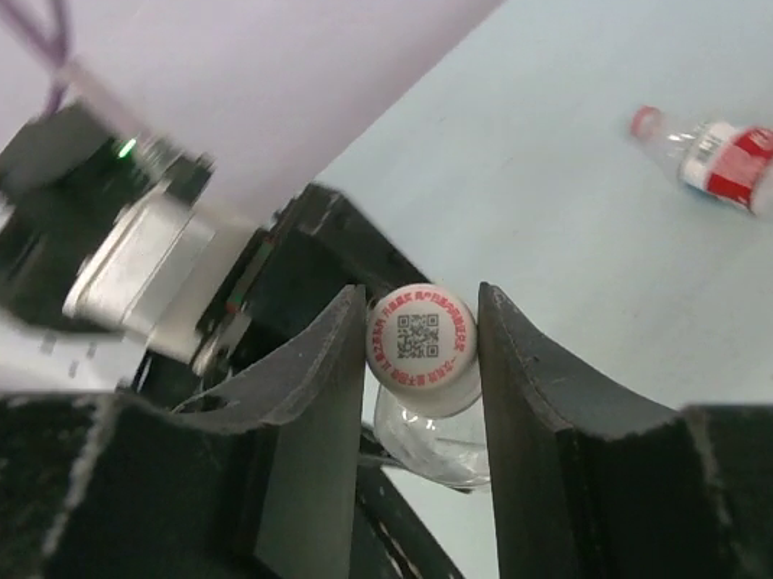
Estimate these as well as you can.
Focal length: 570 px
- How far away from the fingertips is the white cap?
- Roughly 0.015 m
